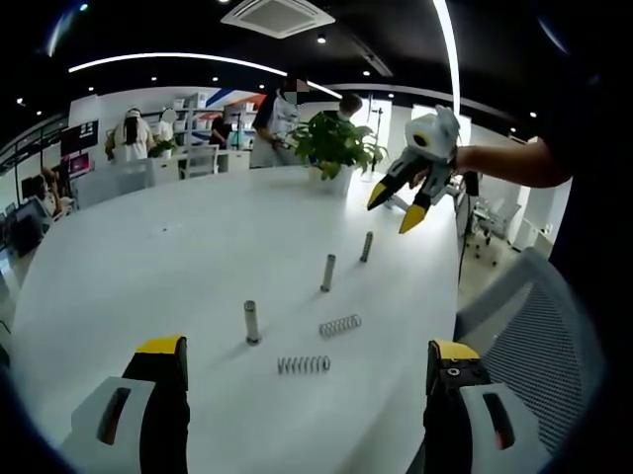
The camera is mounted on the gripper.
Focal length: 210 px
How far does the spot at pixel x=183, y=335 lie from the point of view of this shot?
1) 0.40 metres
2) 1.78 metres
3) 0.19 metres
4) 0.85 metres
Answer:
3
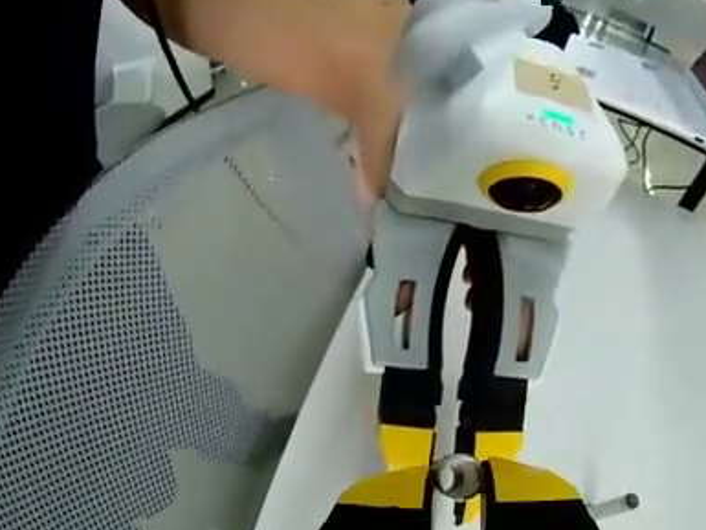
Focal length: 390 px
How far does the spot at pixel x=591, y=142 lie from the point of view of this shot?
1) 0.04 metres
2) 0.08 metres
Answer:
2
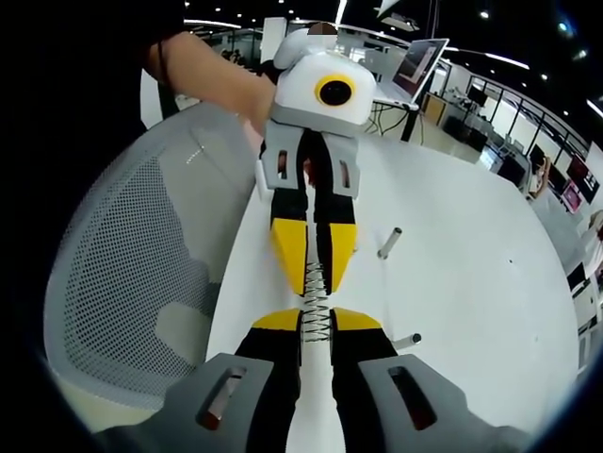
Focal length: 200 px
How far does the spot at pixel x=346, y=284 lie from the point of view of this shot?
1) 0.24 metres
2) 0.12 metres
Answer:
1
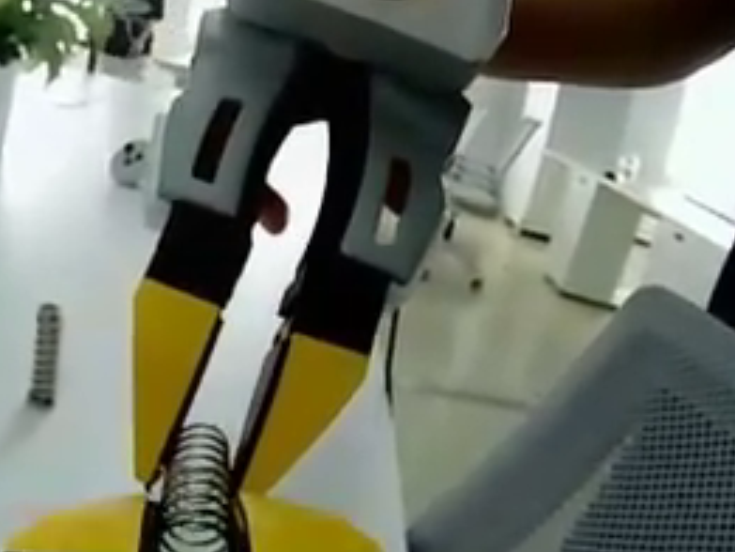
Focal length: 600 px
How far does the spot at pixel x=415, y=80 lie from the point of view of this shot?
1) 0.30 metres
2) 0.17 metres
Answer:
2
